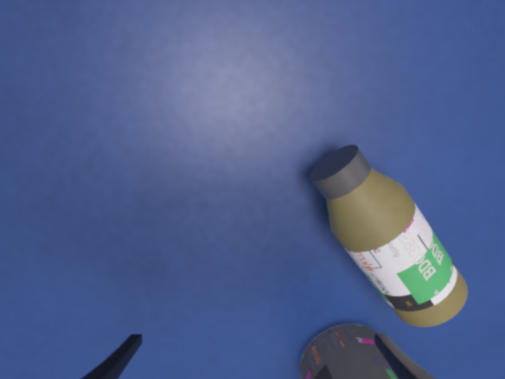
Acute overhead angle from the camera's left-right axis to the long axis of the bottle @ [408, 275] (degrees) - 52 deg
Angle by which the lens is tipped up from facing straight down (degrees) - 17 deg
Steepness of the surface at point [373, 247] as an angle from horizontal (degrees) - 31 deg
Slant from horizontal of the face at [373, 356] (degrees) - 90 deg
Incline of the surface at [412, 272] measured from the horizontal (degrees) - 9 deg
